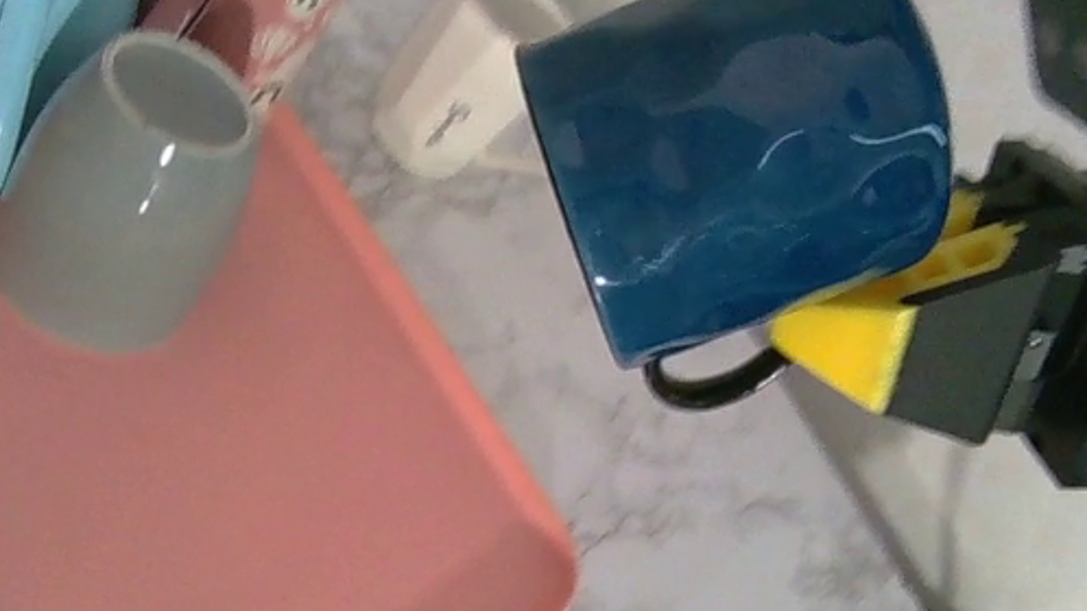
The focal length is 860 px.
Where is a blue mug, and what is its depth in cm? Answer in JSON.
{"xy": [745, 127], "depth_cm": 18.2}
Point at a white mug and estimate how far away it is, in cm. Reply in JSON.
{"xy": [448, 94], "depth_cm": 45.8}
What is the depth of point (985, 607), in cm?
69.4
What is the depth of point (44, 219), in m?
0.291
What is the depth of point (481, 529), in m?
0.409
